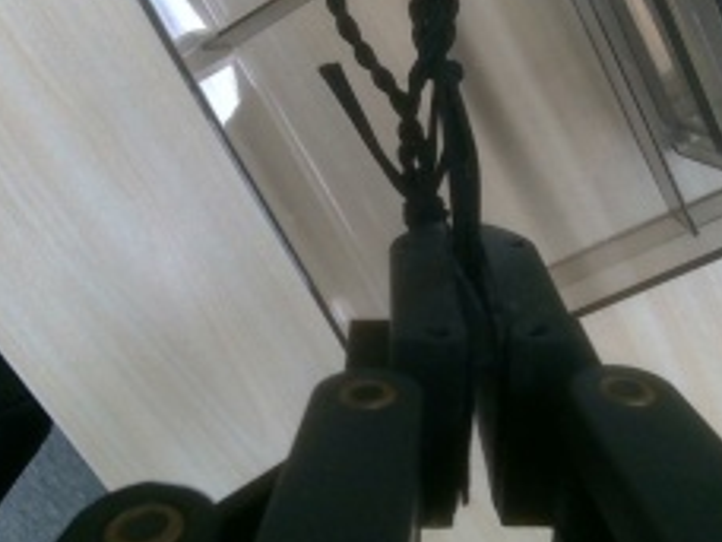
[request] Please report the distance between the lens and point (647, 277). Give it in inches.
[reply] Maybe 8.5 inches.
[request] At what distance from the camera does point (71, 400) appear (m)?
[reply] I'd estimate 0.251 metres.
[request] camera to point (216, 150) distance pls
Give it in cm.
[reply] 21.7 centimetres or so.
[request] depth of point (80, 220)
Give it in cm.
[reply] 23.0 centimetres or so.
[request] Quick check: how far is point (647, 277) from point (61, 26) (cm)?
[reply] 19.8 centimetres or so.
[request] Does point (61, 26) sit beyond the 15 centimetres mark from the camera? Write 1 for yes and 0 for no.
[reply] 1
